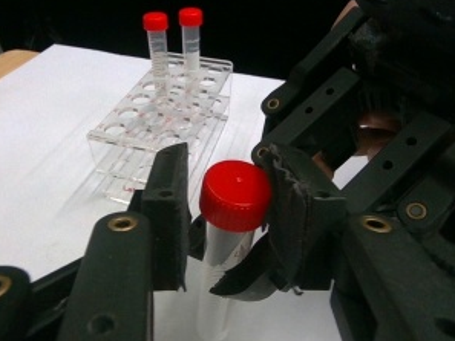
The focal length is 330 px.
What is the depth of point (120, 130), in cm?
28.3
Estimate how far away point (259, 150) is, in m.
0.136
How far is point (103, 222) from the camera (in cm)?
7.1
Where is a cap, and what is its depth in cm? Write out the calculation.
Location: (235, 194)
Edges: (203, 185), (267, 206)
Size in pixels = sqrt((267 - 203)^2 + (206 - 185)^2) = 67 px
Real size: about 1.8 cm
Distance from the camera = focal length * real size / size in pixels = 330 * 1.8 / 67 = 8.9 cm
